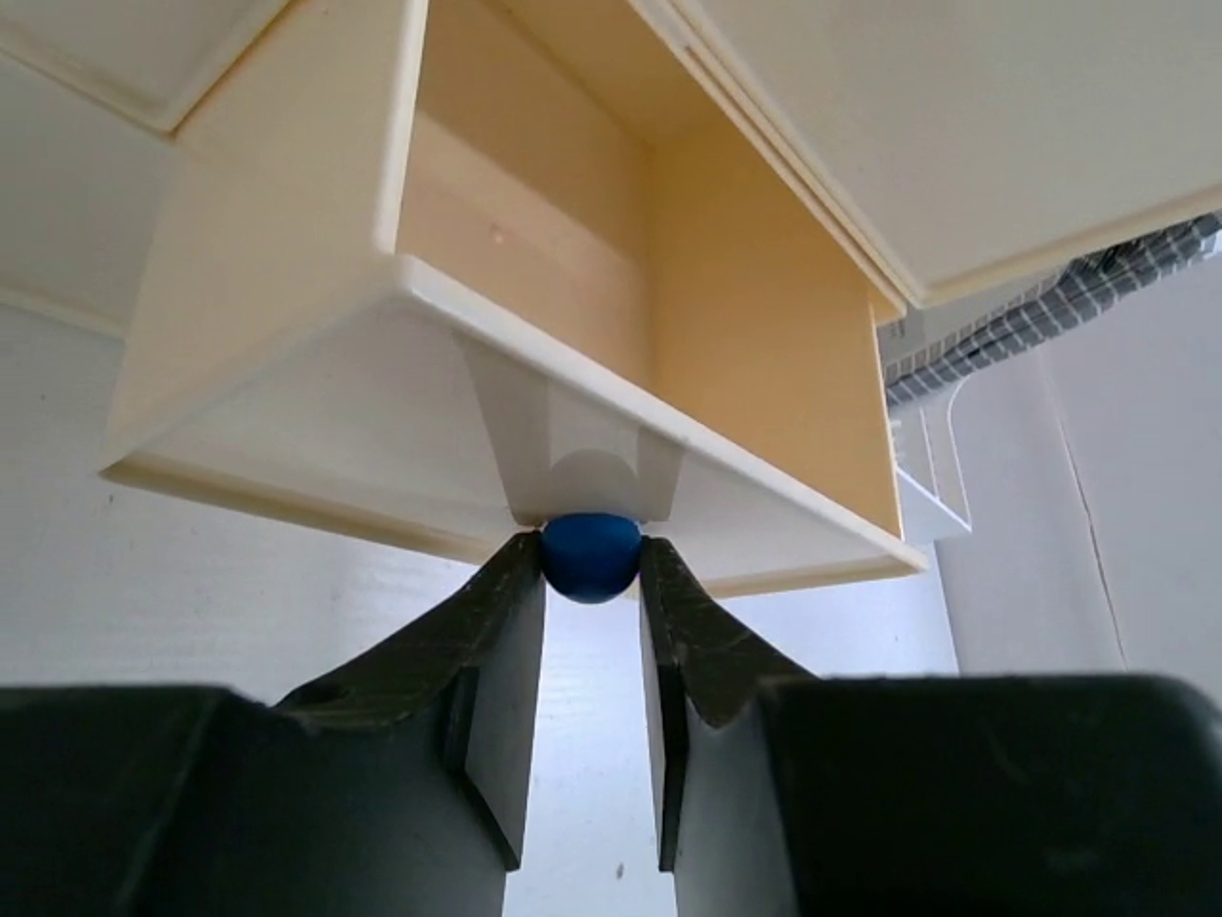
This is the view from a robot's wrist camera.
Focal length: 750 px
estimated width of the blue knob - 1.7 centimetres
